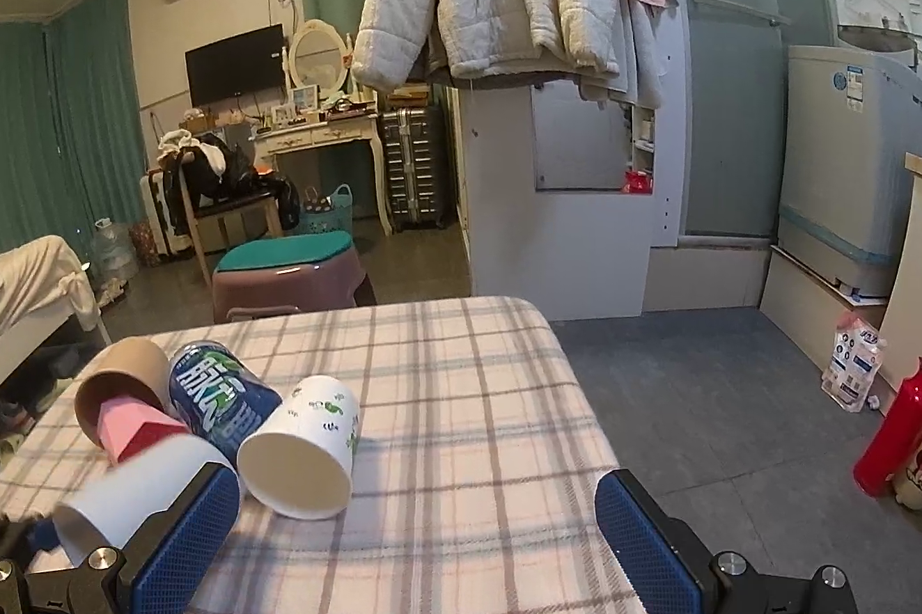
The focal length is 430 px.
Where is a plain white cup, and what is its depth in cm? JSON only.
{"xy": [297, 462], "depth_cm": 23.5}
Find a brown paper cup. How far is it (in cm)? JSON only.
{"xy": [134, 368], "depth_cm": 29.9}
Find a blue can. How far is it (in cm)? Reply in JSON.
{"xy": [219, 399], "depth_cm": 26.6}
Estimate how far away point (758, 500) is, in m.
0.698
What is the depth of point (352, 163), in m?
2.437
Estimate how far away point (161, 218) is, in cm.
244.9
